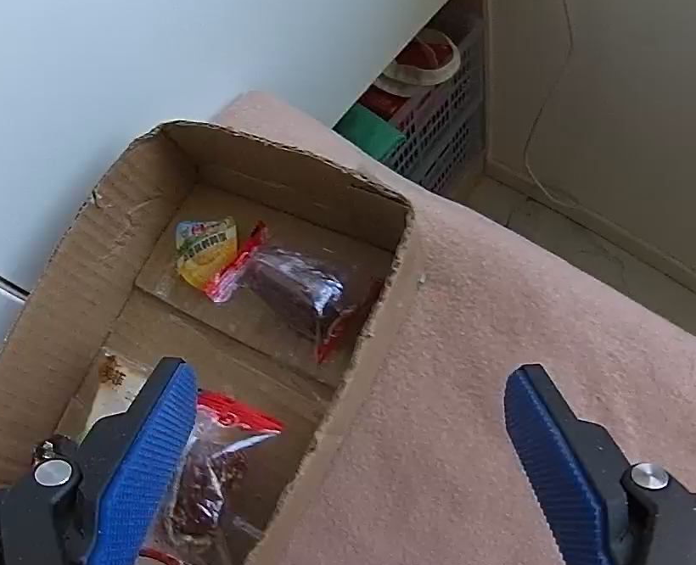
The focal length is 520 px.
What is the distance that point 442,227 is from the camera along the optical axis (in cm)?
27.8

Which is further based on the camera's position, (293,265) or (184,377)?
(293,265)

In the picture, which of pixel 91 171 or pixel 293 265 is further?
pixel 91 171

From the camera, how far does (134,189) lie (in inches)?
11.21

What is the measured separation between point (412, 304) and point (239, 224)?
0.370ft

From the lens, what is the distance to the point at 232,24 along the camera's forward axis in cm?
32.3

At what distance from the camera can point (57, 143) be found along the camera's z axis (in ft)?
0.873

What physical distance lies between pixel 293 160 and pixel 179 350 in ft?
0.409

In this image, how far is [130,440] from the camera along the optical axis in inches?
3.37

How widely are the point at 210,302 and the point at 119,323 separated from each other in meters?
0.067

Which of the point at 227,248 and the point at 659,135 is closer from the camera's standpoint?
the point at 227,248

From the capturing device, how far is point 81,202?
304 millimetres

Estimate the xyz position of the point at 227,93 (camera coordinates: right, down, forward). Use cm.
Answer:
(-8.8, -13.7, 35.7)

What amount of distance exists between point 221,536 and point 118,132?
247 millimetres

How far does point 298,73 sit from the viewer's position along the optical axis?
1.334ft

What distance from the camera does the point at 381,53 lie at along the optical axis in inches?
18.97

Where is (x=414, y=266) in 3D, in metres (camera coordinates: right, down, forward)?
(0.031, -0.007, 0.244)
